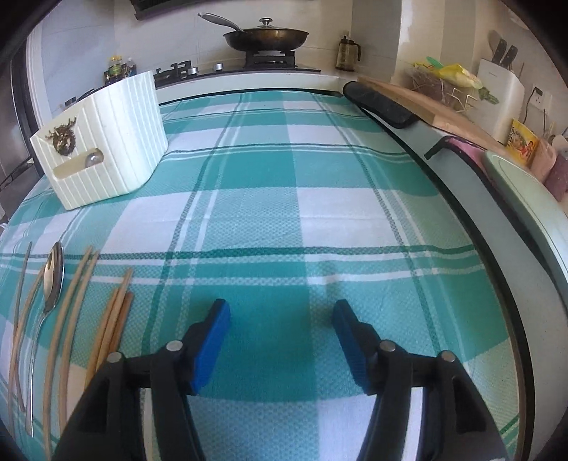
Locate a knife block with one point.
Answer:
[501, 89]

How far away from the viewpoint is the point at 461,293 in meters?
0.12

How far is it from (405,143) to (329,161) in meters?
0.15

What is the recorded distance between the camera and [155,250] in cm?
15.0

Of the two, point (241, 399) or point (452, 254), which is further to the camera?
point (452, 254)

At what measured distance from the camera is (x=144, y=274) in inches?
5.35

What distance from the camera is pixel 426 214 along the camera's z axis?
7.03 inches

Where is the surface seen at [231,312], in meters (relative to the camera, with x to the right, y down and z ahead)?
(-0.029, 0.039, 0.122)

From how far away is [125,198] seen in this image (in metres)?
0.19

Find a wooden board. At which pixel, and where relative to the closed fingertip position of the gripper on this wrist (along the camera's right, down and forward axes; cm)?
[426, 103], offset (24.3, -27.4, 11.4)

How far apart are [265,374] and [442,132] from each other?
1.001 ft

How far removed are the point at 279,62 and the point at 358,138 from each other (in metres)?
0.60

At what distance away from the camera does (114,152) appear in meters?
0.16

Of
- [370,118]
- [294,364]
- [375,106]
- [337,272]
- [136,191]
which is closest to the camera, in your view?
[294,364]

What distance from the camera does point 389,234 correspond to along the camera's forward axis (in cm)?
16.0

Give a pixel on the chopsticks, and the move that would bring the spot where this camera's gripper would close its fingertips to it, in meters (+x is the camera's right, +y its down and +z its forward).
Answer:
[114,326], offset (-0.111, 0.017, -0.024)

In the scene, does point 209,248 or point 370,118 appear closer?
point 209,248

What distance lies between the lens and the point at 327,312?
0.398 feet

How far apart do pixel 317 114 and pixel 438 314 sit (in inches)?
14.89

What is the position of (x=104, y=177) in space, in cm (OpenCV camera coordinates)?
(-19.3, -7.4, 17.2)

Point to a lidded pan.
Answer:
(266, 35)
